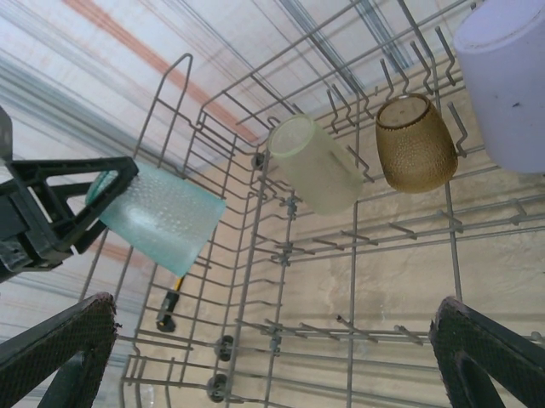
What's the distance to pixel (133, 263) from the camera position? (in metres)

Around 0.811 m

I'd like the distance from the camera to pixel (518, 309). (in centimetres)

Around 29.2 cm

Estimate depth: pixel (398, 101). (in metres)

Around 0.322 m

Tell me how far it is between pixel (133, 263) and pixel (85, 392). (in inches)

Around 31.0 in

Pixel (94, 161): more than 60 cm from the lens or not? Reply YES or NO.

NO

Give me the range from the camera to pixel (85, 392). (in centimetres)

Around 8.5 cm

